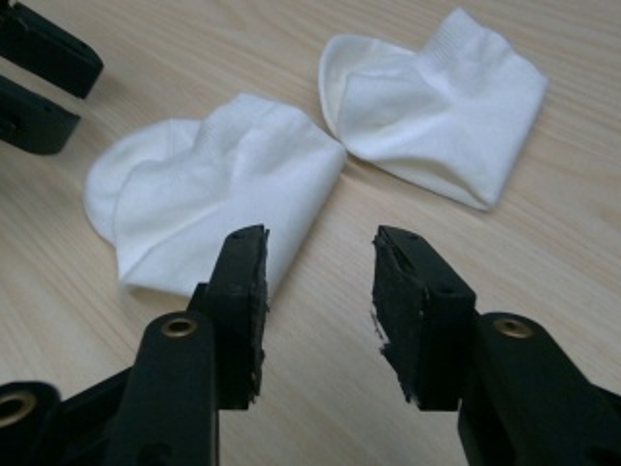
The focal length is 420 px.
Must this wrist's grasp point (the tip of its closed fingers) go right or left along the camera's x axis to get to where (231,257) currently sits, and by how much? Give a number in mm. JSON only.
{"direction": "left", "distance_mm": 18}

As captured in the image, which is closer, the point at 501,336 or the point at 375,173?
the point at 501,336

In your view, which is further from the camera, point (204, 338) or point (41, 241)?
point (41, 241)

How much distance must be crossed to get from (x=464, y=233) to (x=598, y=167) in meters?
0.07

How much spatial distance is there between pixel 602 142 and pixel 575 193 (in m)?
0.04

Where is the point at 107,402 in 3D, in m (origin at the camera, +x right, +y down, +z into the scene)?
(-0.030, 0.025, 0.060)

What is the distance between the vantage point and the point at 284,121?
0.16 m

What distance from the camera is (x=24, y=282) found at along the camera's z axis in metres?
0.16

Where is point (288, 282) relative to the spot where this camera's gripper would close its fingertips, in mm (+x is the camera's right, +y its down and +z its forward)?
(-10, 12, 46)

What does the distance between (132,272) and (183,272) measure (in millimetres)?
19

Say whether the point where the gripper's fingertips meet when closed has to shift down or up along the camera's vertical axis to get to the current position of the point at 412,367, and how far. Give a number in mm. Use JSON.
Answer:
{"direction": "down", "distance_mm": 18}

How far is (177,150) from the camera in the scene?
7.35 inches

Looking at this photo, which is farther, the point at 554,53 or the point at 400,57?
the point at 554,53

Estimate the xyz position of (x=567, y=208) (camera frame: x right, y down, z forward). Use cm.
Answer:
(10.6, -1.0, 18.0)

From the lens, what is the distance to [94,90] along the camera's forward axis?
8.43 inches

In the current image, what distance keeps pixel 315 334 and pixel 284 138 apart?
0.244 ft

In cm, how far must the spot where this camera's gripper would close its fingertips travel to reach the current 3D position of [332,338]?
4.7

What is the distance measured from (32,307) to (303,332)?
0.334 feet

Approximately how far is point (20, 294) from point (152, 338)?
0.12 metres

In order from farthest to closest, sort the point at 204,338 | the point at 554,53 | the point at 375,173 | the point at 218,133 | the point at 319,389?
the point at 554,53 → the point at 375,173 → the point at 218,133 → the point at 319,389 → the point at 204,338

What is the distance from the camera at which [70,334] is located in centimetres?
14.6

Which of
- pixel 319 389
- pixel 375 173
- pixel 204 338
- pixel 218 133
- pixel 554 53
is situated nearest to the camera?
pixel 204 338

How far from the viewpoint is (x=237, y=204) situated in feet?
0.51

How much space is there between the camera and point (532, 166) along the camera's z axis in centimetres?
19.2

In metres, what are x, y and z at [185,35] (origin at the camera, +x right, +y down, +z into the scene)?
(-0.072, -0.114, 0.239)

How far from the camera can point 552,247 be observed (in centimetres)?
17.0

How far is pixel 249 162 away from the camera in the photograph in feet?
0.53
